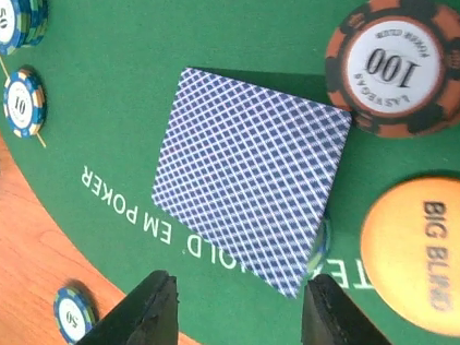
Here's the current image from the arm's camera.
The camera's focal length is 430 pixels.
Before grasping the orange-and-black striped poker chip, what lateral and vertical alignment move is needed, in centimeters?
4 right / 4 up
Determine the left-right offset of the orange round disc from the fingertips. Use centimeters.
6 right
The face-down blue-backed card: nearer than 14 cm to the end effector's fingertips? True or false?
True.
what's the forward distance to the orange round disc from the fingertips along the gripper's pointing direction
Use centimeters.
3
